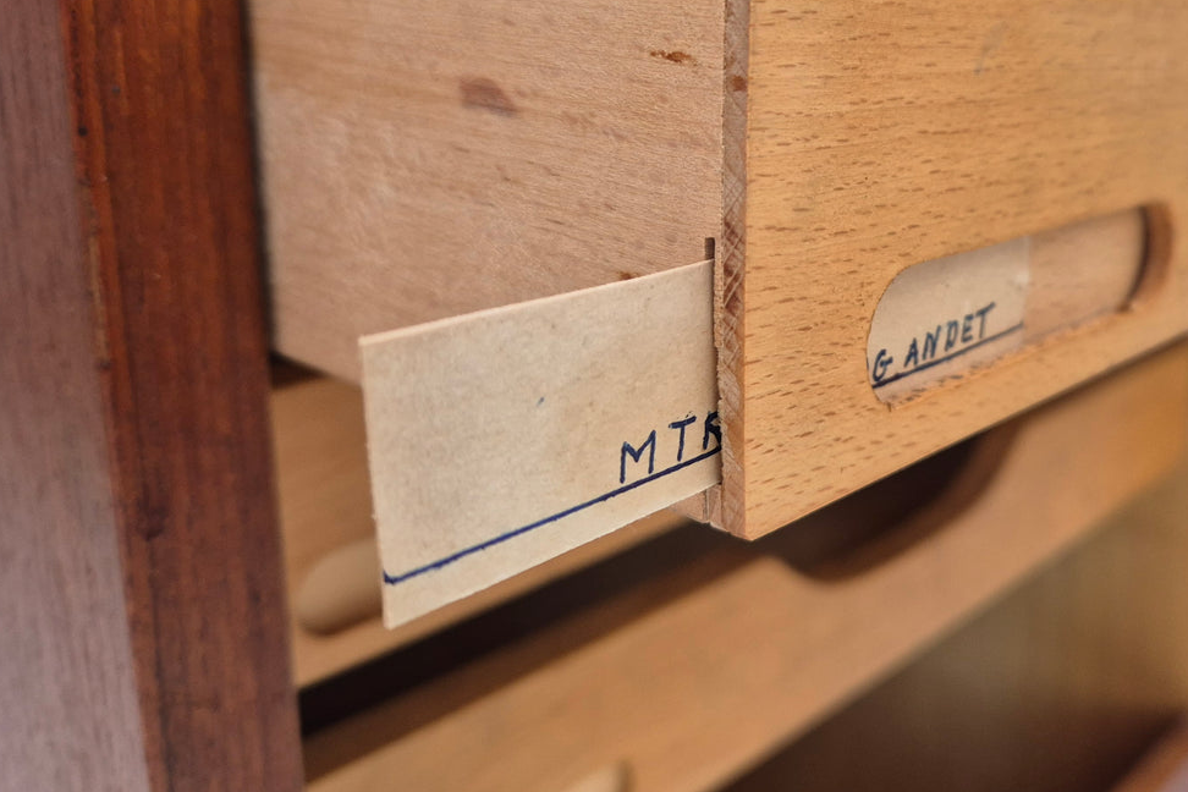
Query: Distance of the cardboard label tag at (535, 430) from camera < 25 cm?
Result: Yep
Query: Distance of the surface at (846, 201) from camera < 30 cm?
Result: Yep
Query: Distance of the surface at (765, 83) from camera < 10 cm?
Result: Nope
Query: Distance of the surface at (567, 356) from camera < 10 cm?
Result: Nope
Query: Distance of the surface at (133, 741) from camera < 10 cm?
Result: Nope
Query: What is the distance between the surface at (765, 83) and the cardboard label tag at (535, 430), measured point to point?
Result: 4.3 cm
